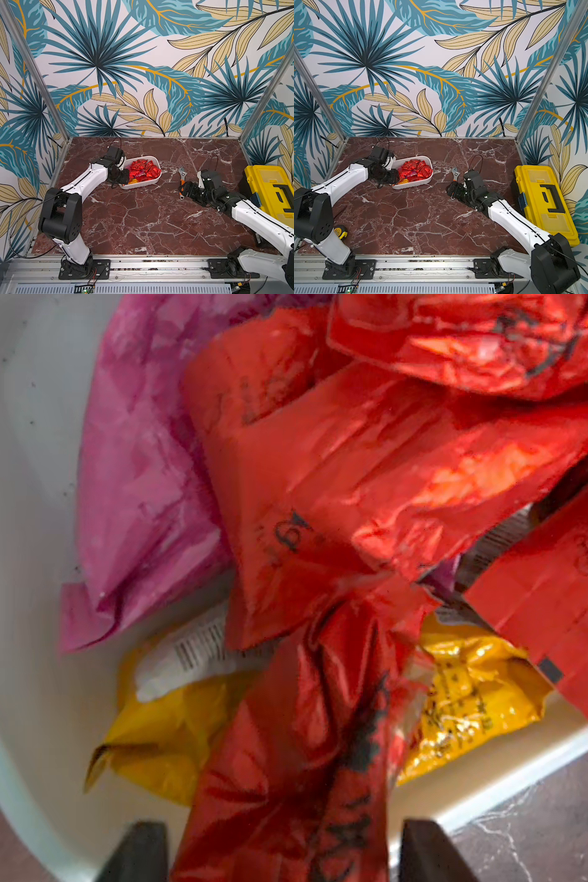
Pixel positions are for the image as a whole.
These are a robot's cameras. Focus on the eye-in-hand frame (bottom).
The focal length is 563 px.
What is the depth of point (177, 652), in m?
0.118
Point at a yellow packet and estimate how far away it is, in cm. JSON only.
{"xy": [470, 703], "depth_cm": 12.1}
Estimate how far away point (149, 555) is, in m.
0.115
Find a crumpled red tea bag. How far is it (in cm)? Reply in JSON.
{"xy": [288, 747], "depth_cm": 8.9}
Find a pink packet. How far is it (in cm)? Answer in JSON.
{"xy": [168, 390], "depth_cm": 12.1}
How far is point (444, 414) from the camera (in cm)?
10.0
